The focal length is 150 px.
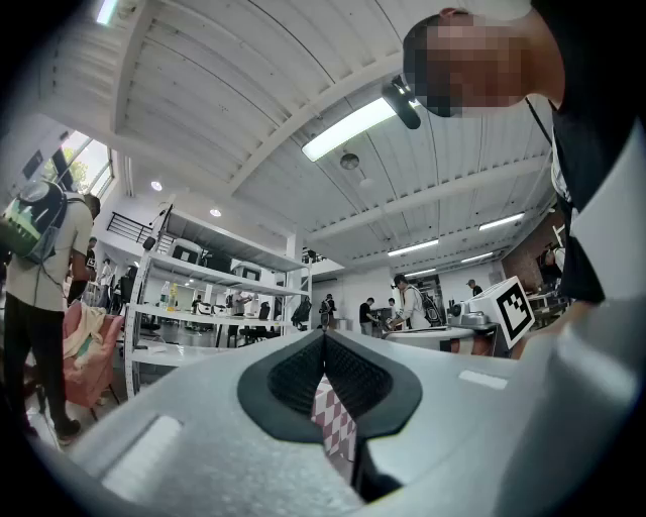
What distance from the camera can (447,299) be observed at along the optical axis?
538.9 centimetres

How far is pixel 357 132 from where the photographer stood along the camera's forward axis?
1.181 m

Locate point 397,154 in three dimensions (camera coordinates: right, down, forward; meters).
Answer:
(1.030, -1.421, 1.760)

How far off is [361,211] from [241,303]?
4553 mm

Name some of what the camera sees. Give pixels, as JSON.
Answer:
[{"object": "checked cloth", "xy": [335, 425]}]

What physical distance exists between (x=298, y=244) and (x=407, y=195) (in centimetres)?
235.1

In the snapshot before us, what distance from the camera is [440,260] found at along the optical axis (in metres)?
5.370

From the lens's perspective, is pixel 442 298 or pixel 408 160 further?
pixel 442 298

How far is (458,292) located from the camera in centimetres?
519.0

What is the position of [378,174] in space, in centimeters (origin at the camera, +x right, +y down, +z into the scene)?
(84.2, -127.3, 209.4)

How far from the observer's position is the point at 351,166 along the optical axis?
5.003 ft

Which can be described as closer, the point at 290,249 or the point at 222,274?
the point at 222,274

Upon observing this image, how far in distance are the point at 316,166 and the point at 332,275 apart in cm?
510.0

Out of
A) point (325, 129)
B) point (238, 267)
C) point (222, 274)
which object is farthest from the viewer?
point (238, 267)

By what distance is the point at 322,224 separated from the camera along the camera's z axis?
336.3 centimetres

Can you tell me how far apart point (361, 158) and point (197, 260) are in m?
2.362

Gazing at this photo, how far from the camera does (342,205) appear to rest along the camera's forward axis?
277.0 cm

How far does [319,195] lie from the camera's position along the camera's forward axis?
2.523 m
